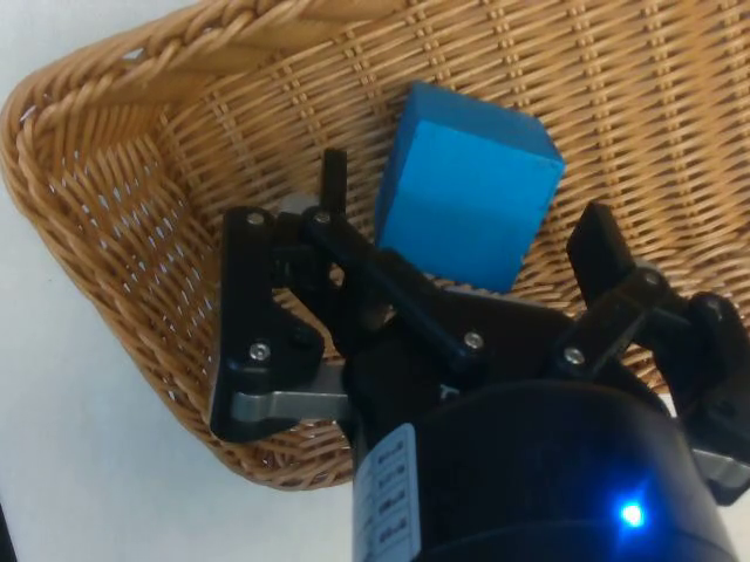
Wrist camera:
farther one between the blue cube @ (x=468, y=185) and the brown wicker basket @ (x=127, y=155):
the brown wicker basket
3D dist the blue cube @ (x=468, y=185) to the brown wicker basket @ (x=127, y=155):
129 mm
